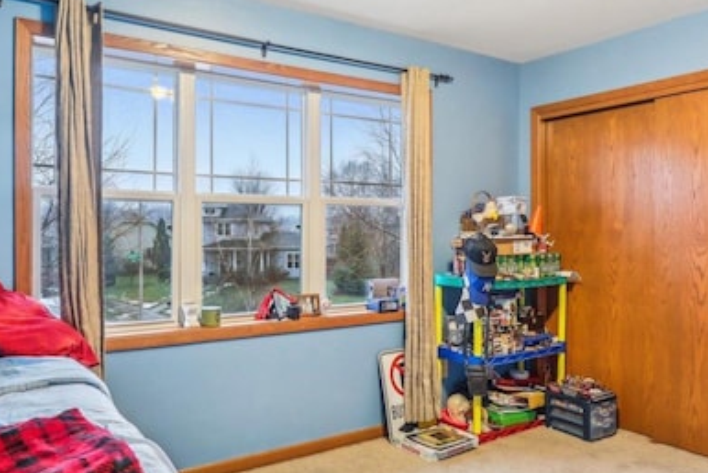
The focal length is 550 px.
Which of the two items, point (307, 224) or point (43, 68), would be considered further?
point (307, 224)

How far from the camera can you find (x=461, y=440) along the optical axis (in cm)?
328

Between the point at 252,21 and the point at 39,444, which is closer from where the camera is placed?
the point at 39,444

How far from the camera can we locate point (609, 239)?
152 inches

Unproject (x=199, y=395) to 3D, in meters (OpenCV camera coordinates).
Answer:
(-0.80, 0.81, 2.75)

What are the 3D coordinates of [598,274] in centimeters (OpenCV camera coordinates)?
(161, 25, 391)

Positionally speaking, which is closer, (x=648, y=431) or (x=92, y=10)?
(x=92, y=10)

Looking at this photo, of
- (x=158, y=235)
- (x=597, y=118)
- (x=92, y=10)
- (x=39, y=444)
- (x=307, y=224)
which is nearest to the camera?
(x=39, y=444)

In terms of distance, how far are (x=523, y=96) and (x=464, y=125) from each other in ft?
2.21

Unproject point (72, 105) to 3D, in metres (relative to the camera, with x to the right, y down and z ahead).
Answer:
(-1.24, -0.58, 2.31)

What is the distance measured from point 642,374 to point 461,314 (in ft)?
3.98

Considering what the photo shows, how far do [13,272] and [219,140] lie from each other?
1.24m

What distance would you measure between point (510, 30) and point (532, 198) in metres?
1.23

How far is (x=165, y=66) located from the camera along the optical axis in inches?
109

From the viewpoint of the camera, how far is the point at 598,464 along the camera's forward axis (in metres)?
3.18

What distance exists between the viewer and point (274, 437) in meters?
3.01

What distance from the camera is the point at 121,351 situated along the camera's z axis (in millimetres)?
2507

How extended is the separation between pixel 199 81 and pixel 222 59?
0.58 feet

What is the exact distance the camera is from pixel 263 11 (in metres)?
2.99

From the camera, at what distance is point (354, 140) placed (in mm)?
3563

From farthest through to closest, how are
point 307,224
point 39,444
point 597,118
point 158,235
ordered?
point 597,118, point 307,224, point 158,235, point 39,444

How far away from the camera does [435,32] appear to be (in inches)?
141

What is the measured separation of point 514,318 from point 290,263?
1587mm
